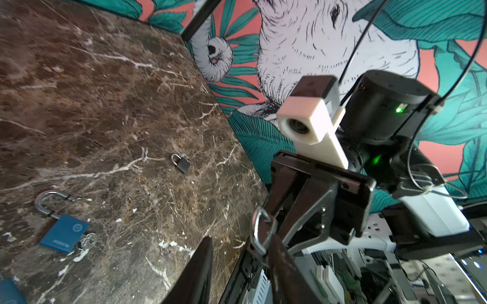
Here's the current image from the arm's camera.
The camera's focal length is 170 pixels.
Query: Identify whether the blue padlock seen at (61, 238) is left or right of the gripper in the image.
Result: Left.
Query: Is the small grey padlock seen at (181, 164) beyond where the jaws end up after a 7 inches advance along their pointing direction?
Result: Yes.
Query: In the direction the gripper is pointing, how far off is the blue padlock seen at (61, 238)?
Result: Roughly 3.6 inches.
Query: Tell me the sideways distance I'd have to cover to line up with the small grey padlock seen at (181, 164).
Result: Left by 5.4 inches.
